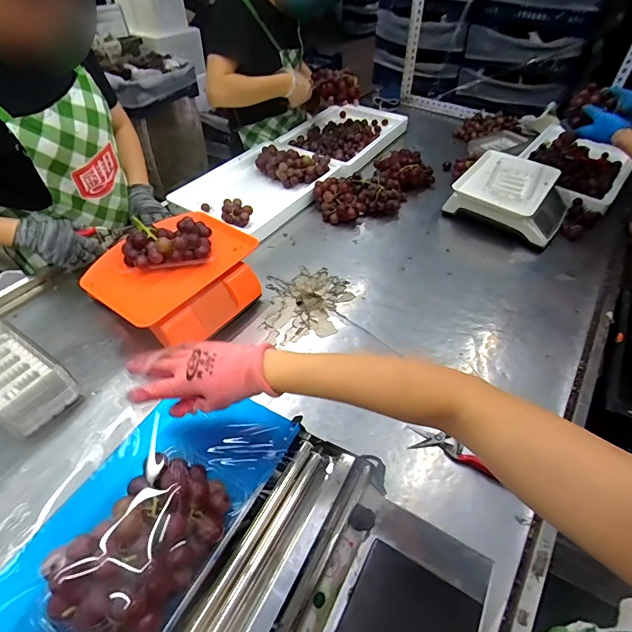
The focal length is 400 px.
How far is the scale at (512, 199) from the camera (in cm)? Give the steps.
Edge pixels: (453, 182), (561, 222)
Real size ≈ 31.8 cm
Size in the image = √((561 - 453)² + (222 - 182)²) = 115 px
Distance from the camera = focal length × real size / size in the image = 400 × 31.8 / 115 = 110.6 cm
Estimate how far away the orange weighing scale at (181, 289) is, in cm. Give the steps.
Edge pixels: (128, 323), (237, 229)
Real size ≈ 28.9 cm
Size in the image = √((237 - 128)² + (323 - 229)²) = 144 px
Distance from the camera = focal length × real size / size in the image = 400 × 28.9 / 144 = 80.3 cm
